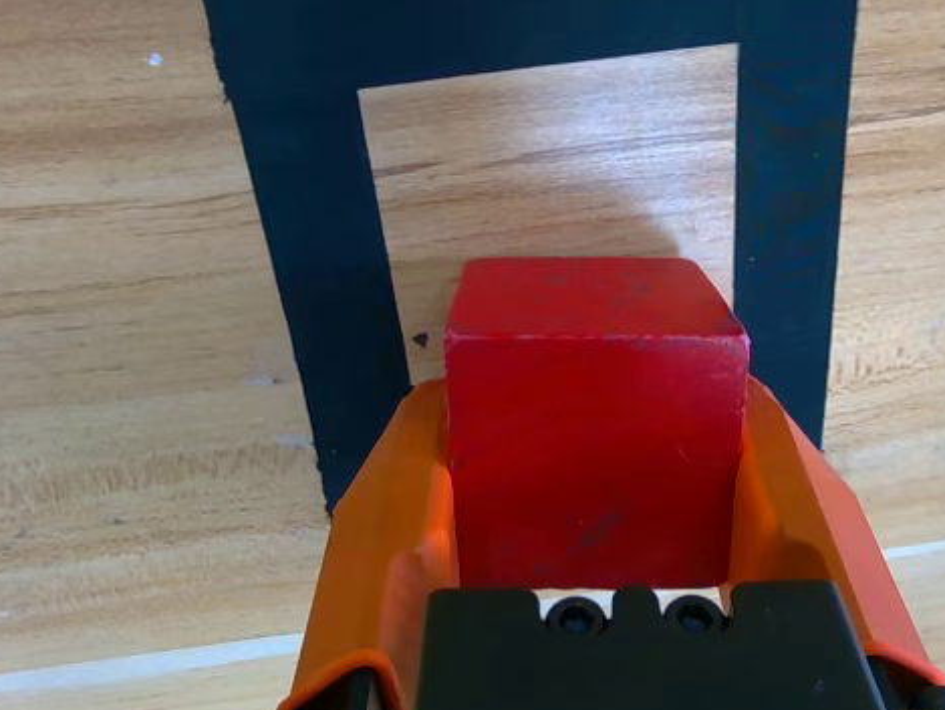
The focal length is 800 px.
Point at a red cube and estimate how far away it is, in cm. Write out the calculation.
Pixel: (595, 372)
Edges: (450, 423), (742, 423)
Span in pixels = 742 - 450 = 292 px
Physical span: about 4.1 cm
Distance from the camera = focal length * physical span / span in pixels = 800 * 4.1 / 292 = 11.2 cm
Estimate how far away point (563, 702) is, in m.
0.069
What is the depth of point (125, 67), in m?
0.122
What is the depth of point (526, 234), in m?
0.139
